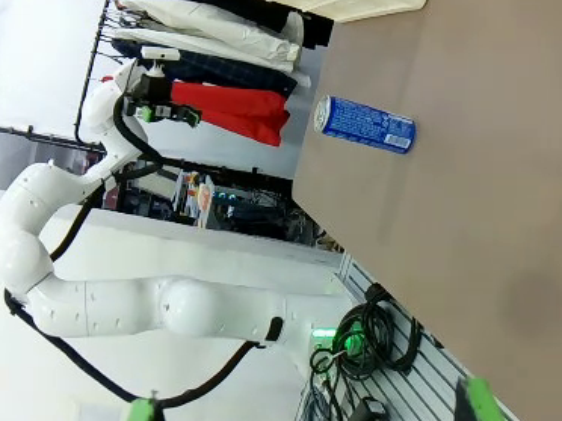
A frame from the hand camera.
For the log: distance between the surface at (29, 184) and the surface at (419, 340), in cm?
76.3 centimetres
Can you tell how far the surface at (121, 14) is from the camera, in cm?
209.4 centimetres
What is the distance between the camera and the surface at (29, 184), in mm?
963 millimetres
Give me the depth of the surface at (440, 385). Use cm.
78.3 centimetres
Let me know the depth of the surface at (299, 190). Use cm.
116.9 centimetres
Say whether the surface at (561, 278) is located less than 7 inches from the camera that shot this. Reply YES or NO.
NO
